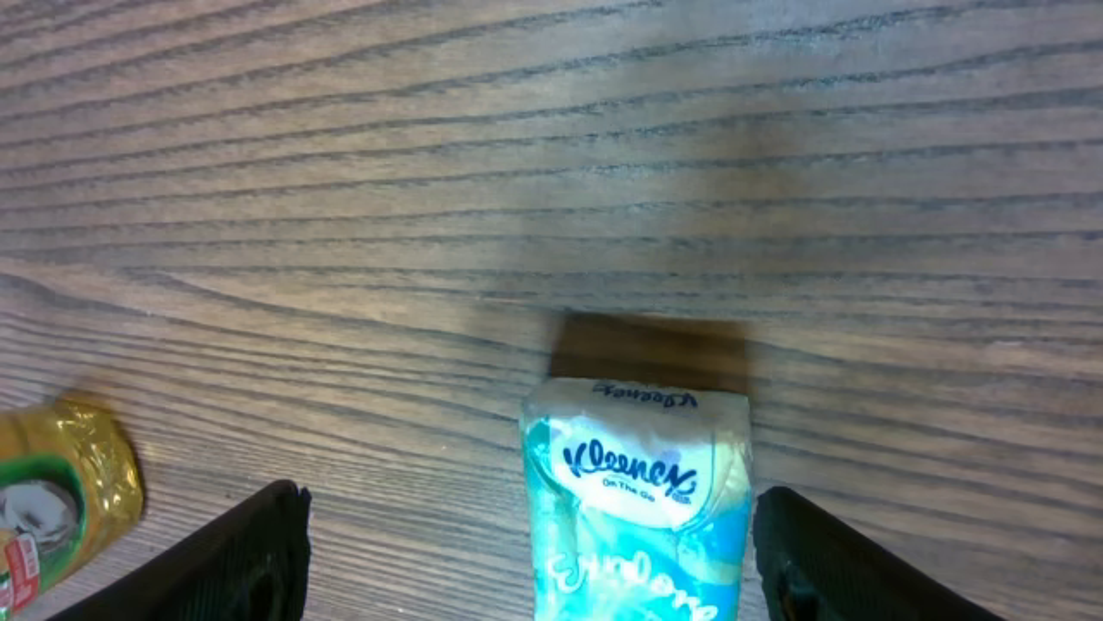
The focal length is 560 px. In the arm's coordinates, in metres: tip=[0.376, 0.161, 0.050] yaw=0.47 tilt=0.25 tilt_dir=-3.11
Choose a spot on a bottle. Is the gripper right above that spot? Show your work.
Bottle: pixel (52, 492)
Spot straight below the gripper: (580, 418)
Error right in the picture ≈ -0.170 m
Error up in the picture ≈ -0.050 m
Picture right, in the arm's axes = (cos(yaw), sin(yaw)) = (cos(0.47), sin(0.47)) = (0.892, 0.453)
Picture up, in the arm's axes = (-sin(yaw), cos(yaw)) = (-0.453, 0.892)
Move = error right * picture right + error up * picture up = -0.170 * (0.892, 0.453) + (-0.050) * (-0.453, 0.892) = (-0.129, -0.122) m
New position = tip + move = (0.376, 0.161) + (-0.129, -0.122) = (0.247, 0.039) m
Distance to move = sqrt((-0.129)^2 + (-0.122)^2) = 0.178 m
Lined up (within 0.02 m)? 0.178 >= 0.02, so no
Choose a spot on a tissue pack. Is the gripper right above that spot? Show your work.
Tissue pack: pixel (641, 502)
Spot straight below the gripper: (580, 418)
Error right in the picture ≈ 0.015 m
Error up in the picture ≈ -0.017 m
Picture right, in the arm's axes = (cos(yaw), sin(yaw)) = (cos(0.47), sin(0.47)) = (0.892, 0.453)
Picture up, in the arm's axes = (-sin(yaw), cos(yaw)) = (-0.453, 0.892)
Move = error right * picture right + error up * picture up = 0.015 * (0.892, 0.453) + (-0.017) * (-0.453, 0.892) = (0.021, -0.008) m
New position = tip + move = (0.376, 0.161) + (0.021, -0.008) = (0.397, 0.153) m
Distance to move = sqrt(0.021^2 + (-0.008)^2) = 0.022 m
Lined up (within 0.02 m)? 0.022 >= 0.02, so no
